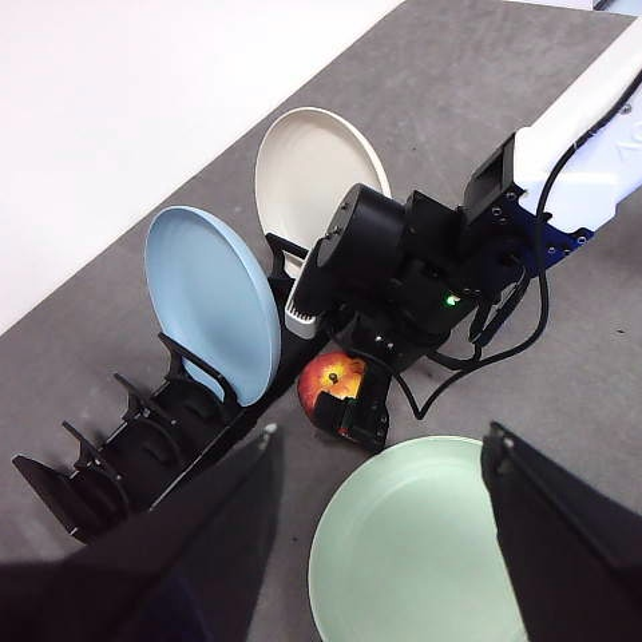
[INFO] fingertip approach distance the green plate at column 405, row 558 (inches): 10.9
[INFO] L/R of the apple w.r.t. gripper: left
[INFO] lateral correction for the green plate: right
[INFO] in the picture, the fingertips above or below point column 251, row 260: below
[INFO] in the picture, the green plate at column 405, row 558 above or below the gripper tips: below
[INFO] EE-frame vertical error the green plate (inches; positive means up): -10.9
